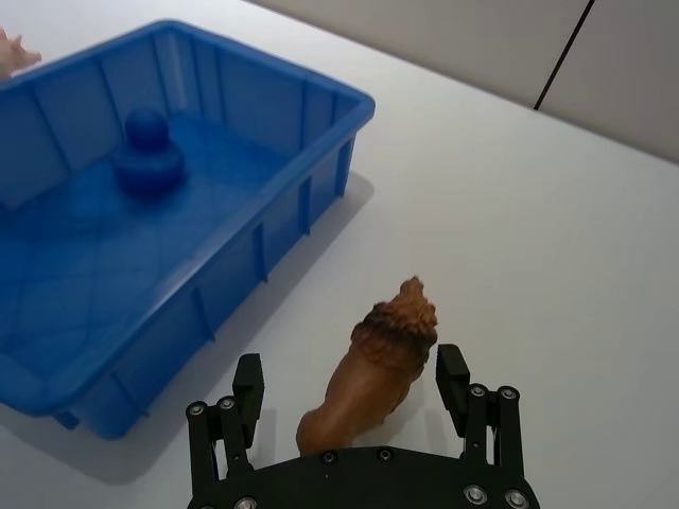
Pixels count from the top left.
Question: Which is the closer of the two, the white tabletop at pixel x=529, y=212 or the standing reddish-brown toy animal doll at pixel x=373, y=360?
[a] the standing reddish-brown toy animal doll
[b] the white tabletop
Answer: a

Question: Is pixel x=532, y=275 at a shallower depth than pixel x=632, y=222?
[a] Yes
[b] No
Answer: a

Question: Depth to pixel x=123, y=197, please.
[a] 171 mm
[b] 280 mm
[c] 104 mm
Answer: b

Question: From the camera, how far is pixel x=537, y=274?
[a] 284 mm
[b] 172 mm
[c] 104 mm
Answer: a

